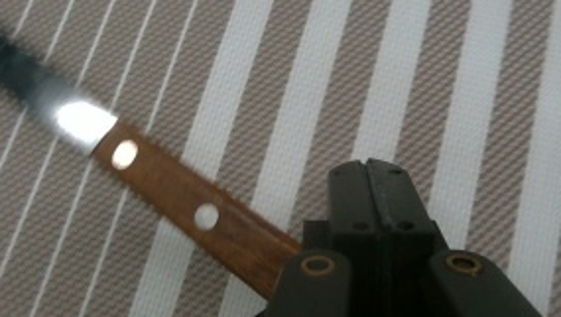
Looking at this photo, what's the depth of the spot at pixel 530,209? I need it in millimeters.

Approximately 104 mm

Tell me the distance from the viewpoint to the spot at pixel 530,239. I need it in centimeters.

Approximately 10.2 cm

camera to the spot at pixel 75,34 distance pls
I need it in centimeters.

Approximately 13.6 cm

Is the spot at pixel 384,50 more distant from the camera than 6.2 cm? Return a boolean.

True

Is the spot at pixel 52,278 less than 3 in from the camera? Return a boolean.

False

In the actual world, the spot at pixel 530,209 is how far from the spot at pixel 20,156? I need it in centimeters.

Approximately 14.0 cm

